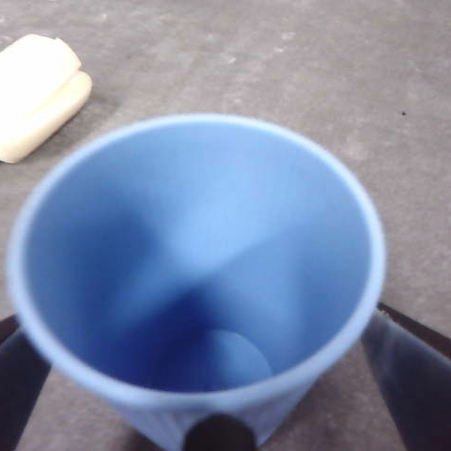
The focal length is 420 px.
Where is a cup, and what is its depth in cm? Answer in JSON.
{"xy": [196, 282], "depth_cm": 16.0}
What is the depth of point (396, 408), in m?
0.112
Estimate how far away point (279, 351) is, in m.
0.158
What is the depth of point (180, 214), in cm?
13.8
